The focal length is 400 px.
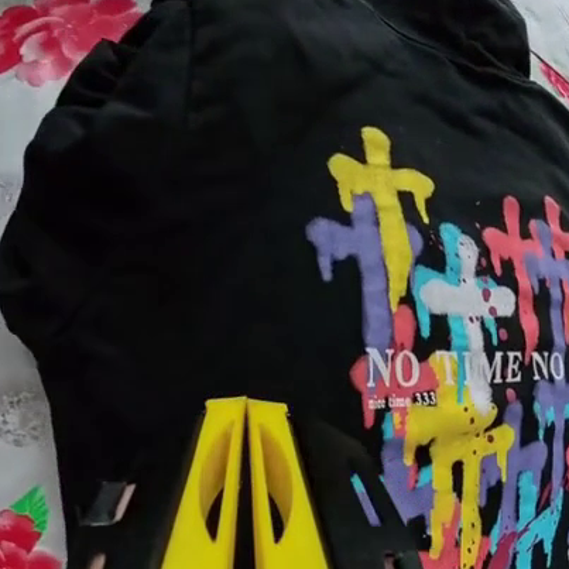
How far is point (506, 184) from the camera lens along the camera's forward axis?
489 mm

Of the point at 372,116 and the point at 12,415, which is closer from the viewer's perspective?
the point at 12,415

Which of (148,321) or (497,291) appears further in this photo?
(497,291)

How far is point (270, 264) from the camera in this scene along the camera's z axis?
33.7 centimetres

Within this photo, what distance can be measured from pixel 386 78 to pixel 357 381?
37.1cm

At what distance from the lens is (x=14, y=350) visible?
0.283m

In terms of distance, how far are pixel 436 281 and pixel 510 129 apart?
311 mm

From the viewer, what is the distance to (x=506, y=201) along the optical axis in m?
0.478

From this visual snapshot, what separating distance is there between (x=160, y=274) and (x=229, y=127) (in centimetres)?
15.2

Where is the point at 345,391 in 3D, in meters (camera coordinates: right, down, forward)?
(0.054, 0.091, 0.334)

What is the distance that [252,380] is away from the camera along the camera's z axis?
0.309 meters

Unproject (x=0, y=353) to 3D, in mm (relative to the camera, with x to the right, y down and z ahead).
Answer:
(-237, 44, 279)

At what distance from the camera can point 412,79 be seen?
485 mm

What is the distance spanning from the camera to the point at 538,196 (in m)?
0.509

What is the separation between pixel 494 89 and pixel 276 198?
420mm

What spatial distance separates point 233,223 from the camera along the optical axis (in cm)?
33.3

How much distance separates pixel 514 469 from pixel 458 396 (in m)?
0.126

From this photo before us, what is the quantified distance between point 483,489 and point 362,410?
0.180m

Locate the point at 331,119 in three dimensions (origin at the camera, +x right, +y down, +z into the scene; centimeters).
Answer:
(4.9, -17.3, 40.8)

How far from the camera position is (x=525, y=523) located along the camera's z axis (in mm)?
363
